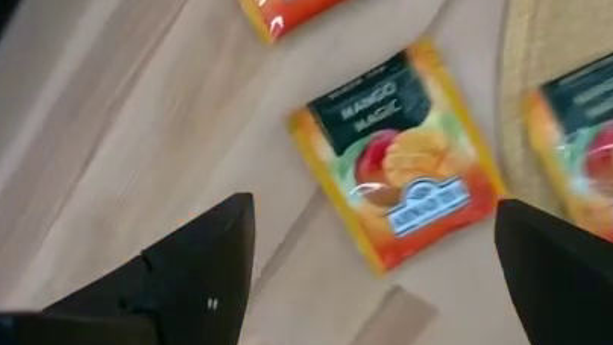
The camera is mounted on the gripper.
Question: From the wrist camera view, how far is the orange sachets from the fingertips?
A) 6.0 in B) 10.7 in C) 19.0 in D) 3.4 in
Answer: D)

